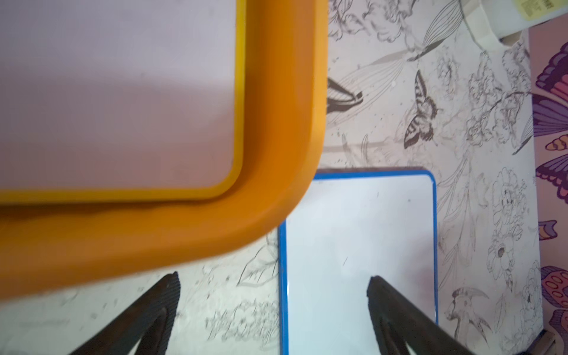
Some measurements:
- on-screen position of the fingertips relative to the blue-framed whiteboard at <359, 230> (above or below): below
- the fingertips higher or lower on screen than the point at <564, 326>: higher
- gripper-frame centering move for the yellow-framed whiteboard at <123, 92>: left by 0.090 m / up by 0.075 m
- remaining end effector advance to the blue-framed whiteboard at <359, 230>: 0.089 m
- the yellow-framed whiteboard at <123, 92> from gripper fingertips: 0.133 m
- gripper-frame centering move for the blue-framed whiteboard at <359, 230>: right by 0.084 m / down by 0.048 m
